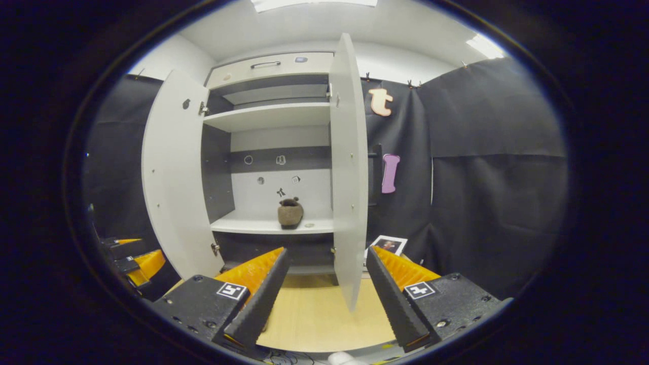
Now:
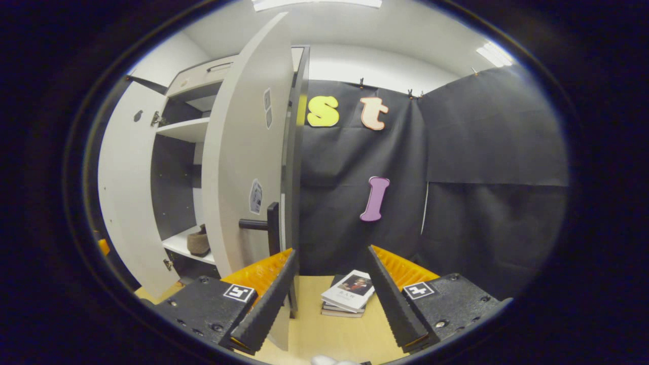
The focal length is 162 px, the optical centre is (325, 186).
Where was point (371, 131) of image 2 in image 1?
[381, 117]
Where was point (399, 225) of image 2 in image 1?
[412, 196]
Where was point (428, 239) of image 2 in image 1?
[438, 207]
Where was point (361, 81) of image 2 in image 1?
[367, 75]
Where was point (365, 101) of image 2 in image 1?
[373, 92]
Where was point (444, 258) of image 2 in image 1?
[454, 222]
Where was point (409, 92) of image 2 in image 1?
[409, 82]
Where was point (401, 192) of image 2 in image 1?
[411, 167]
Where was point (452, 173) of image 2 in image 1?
[451, 149]
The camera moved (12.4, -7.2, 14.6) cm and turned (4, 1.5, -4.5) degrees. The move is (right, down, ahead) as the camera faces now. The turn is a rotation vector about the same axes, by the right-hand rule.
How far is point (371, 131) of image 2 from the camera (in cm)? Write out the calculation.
Same point in image 1: (381, 117)
Lens distortion: too large to triangulate
Estimated depth ~ 87.6 cm
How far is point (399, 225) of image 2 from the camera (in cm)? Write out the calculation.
Same point in image 1: (412, 196)
Lens distortion: too large to triangulate
Estimated depth ~ 88.2 cm
